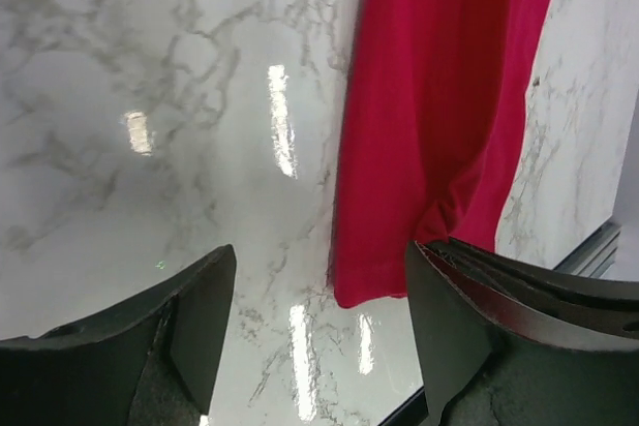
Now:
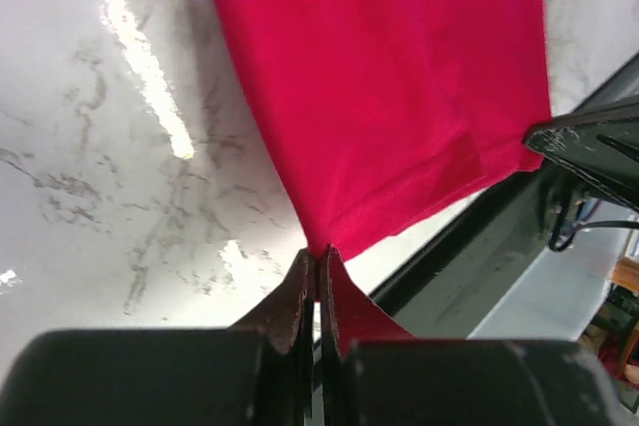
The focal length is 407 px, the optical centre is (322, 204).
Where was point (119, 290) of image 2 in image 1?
[251, 387]
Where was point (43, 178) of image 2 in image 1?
[244, 309]
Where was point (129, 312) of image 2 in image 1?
[251, 405]
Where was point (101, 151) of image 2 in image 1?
[273, 296]
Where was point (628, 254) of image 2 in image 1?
hidden
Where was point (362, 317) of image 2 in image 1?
on the gripper
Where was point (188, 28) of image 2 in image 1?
[329, 231]
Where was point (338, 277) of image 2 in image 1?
on the gripper
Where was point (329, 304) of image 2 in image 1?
on the gripper
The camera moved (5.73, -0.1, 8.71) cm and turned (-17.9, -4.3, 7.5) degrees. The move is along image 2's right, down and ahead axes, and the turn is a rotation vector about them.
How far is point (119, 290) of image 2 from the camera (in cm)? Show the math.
Same point in image 1: (251, 387)
Lens distortion: small
Without the rotation = (251, 387) rotated by (17.9, 4.3, -7.5) degrees = (301, 253)
Disparity in x = 301 - 119 = 182 px
Pixels from centre = 301 - 322 = -21 px
Depth = (focal length * move right - pixels from centre * move ahead) / disparity = (407 * 5.73 - (-21) * 8.71) / 182 = (2332.11 - (-182.91)) / 182 = 2515.02 / 182 = 13.8 cm
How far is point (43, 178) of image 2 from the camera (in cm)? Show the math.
Same point in image 1: (244, 309)
Lens distortion: small
Without the rotation = (244, 309) rotated by (17.9, 4.3, -7.5) degrees = (283, 186)
Disparity in x = 283 - 43 = 240 px
Pixels from centre = 283 - 322 = -39 px
Depth = (focal length * move right - pixels from centre * move ahead) / disparity = (407 * 5.73 - (-39) * 8.71) / 240 = (2332.11 - (-339.69)) / 240 = 2671.8 / 240 = 11.1 cm
